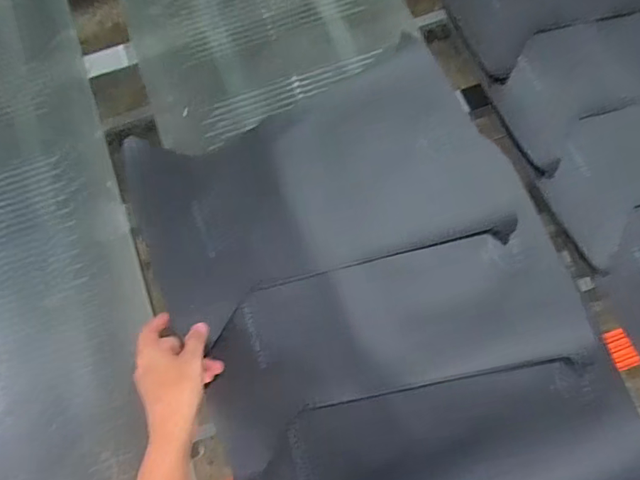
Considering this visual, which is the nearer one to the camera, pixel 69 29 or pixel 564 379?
pixel 564 379

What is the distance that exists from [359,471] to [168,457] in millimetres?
223

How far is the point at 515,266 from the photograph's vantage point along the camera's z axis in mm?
589

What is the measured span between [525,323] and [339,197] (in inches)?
11.00

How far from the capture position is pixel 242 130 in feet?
2.07

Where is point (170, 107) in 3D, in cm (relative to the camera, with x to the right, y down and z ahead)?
(-20.1, -17.8, 64.1)

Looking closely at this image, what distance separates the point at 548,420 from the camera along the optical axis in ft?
1.78

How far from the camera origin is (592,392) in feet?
1.78

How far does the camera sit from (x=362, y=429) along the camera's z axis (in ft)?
1.81

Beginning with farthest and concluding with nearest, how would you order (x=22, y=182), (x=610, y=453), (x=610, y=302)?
(x=22, y=182) > (x=610, y=302) > (x=610, y=453)

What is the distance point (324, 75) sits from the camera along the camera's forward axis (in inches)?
25.78

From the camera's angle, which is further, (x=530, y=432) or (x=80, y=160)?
(x=80, y=160)

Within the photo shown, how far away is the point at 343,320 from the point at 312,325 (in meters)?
0.04

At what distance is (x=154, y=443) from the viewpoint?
43.0 cm

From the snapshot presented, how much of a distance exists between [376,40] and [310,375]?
0.46 m

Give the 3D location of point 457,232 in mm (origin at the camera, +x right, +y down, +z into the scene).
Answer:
(176, -10, 606)

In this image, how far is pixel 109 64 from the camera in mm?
712

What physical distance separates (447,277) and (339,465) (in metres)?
0.26

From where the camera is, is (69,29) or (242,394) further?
(69,29)

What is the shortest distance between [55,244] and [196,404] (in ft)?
1.00

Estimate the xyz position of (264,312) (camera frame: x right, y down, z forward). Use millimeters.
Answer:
(-67, 87, 570)

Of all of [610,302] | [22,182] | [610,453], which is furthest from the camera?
[22,182]

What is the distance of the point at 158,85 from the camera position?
0.65 meters
